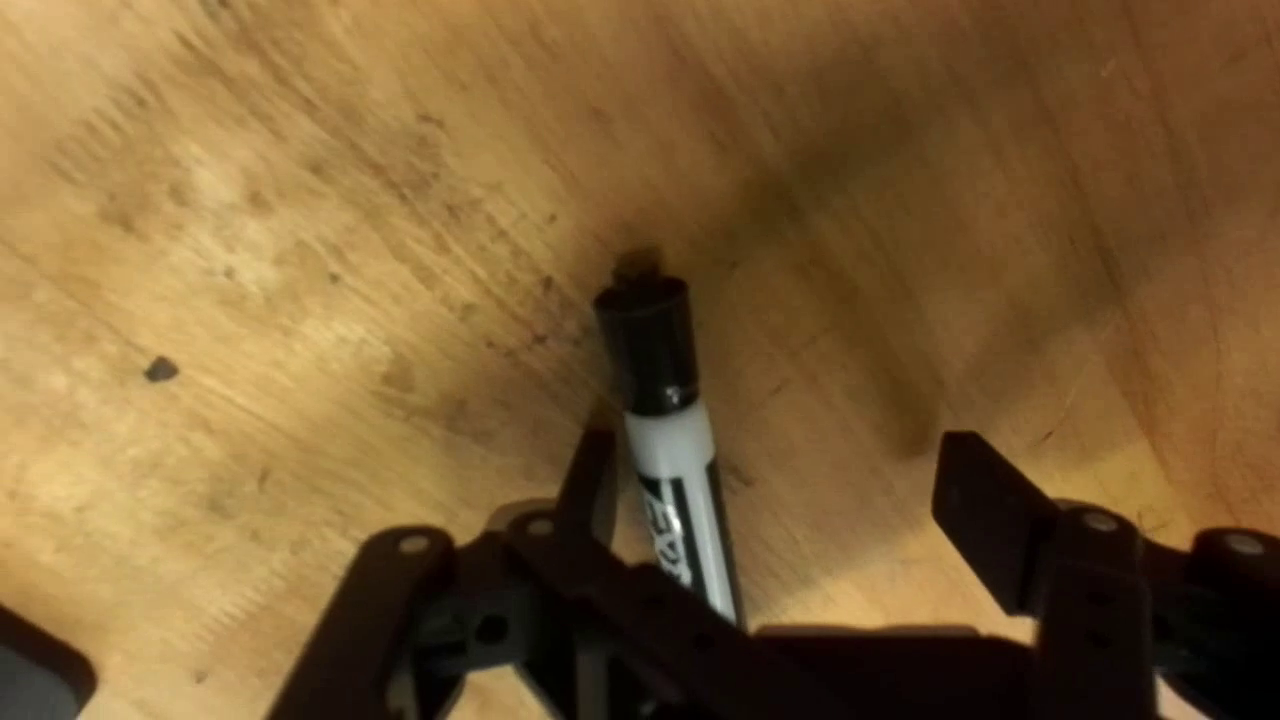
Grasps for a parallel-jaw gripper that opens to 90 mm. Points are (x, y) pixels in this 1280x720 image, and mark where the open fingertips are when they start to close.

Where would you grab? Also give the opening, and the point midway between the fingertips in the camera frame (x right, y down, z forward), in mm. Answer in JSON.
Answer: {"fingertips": [[581, 470], [760, 429]], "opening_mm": 39, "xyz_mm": [6, 18, 156]}

